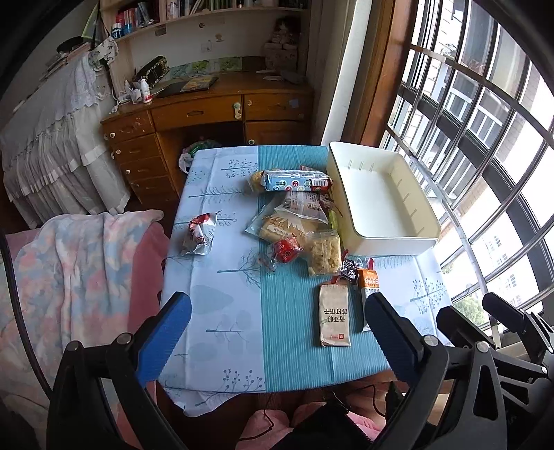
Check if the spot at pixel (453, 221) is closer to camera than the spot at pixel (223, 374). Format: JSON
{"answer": false}
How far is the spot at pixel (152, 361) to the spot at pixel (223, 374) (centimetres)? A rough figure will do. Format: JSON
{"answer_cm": 30}
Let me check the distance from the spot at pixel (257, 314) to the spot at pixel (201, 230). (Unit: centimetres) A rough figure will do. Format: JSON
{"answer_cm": 19}
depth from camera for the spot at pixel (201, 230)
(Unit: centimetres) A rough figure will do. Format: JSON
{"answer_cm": 39}
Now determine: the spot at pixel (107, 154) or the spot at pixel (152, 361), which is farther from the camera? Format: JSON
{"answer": "spot at pixel (107, 154)"}
